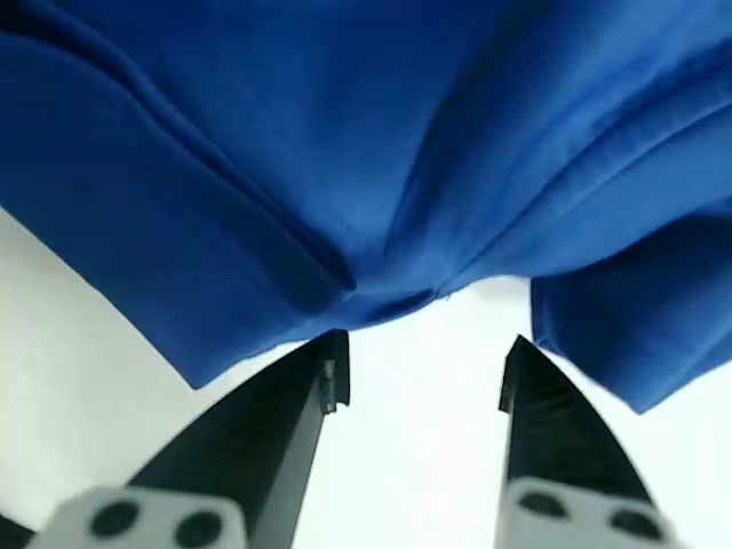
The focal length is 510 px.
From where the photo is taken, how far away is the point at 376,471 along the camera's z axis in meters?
0.193

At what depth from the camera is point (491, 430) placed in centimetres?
17.7

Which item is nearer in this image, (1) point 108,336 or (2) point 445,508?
(1) point 108,336

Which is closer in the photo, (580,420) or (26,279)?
(580,420)

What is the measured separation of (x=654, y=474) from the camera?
7.27 inches

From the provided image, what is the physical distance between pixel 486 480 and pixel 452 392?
0.048 meters

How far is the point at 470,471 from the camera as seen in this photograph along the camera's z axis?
19.0 centimetres

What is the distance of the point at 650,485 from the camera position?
0.188 meters

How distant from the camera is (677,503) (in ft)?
0.634

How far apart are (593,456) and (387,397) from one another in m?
0.092

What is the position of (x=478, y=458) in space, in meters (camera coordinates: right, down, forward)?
(0.037, 0.066, 0.185)

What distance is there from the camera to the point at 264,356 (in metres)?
0.161

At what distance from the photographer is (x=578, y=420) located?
95mm

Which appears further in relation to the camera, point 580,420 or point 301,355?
point 301,355

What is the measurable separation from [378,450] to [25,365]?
0.123 metres

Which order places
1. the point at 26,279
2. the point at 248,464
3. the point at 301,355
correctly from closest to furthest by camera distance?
the point at 248,464, the point at 301,355, the point at 26,279

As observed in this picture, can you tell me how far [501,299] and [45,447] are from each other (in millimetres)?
179

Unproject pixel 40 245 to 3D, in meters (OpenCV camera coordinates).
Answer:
(-0.095, -0.008, 0.146)

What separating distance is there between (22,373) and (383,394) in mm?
122

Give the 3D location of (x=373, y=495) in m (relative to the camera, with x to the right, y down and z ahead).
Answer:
(-0.001, 0.086, 0.201)

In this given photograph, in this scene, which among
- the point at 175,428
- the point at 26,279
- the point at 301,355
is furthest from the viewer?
the point at 175,428

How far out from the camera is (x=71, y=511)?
71 mm

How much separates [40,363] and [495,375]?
149 millimetres
